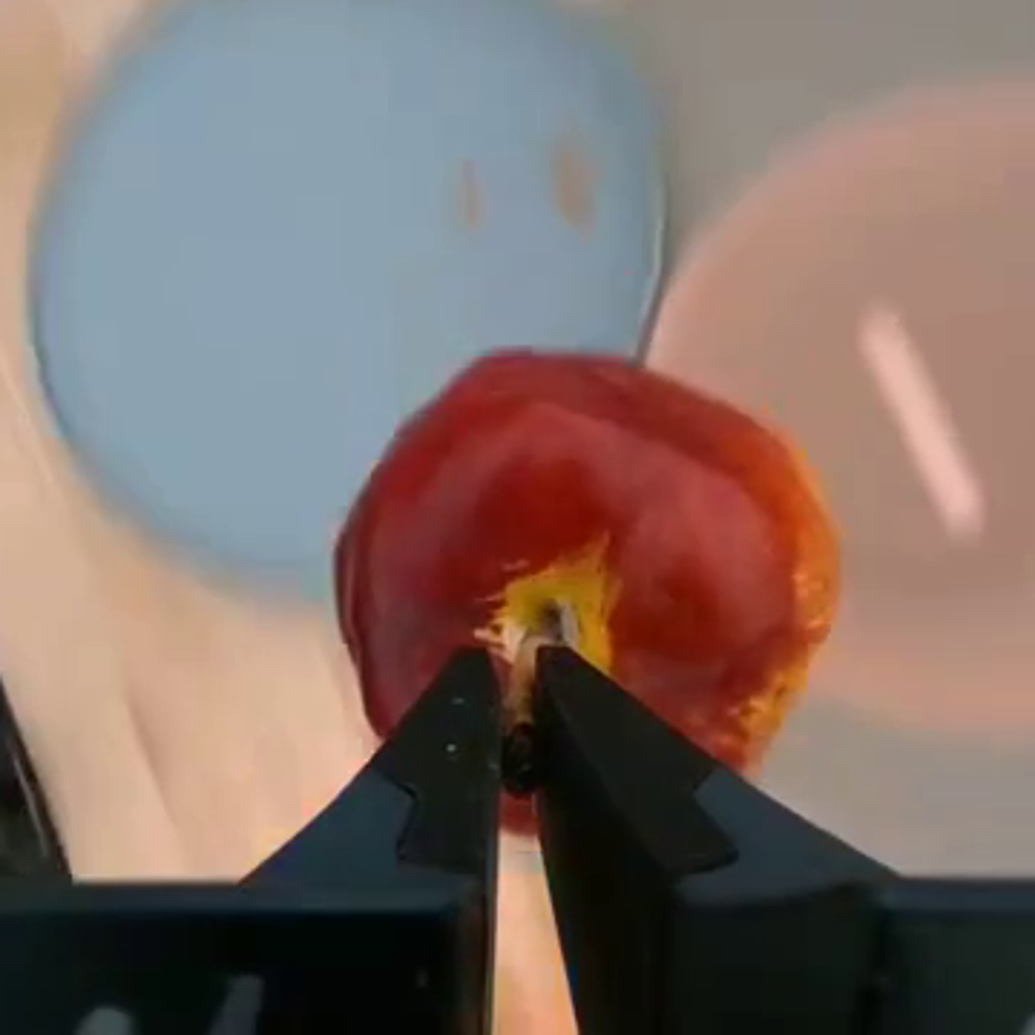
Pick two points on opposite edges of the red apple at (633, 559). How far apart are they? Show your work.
Real span ≈ 7.5 cm
Endpoints: (342, 532), (834, 579)
Apparent span = √((834 − 342)² + (579 − 532)²) = 494 px
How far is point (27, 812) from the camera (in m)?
0.396
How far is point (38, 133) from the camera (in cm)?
42.8
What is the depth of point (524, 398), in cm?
13.5
